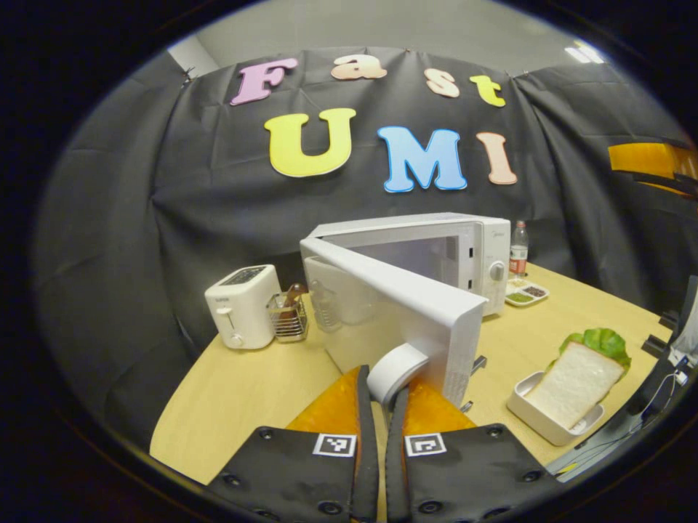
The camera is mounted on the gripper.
Query: Give me the depth of the microwave at (448,250).
Result: 49.3cm.
Query: Assess if the spot at pixel (204,165) is at a larger distance from the camera than the door handle at (396,370).
Result: Yes.
Query: Which would the camera see as farther away: the spot at pixel (362,233) or the spot at pixel (431,377)?
Result: The spot at pixel (362,233).
Query: depth from camera for the spot at pixel (469,281)
Result: 47.6cm.
Query: I want to know how far the spot at pixel (324,373) is from the camera.
Result: 40.9cm.
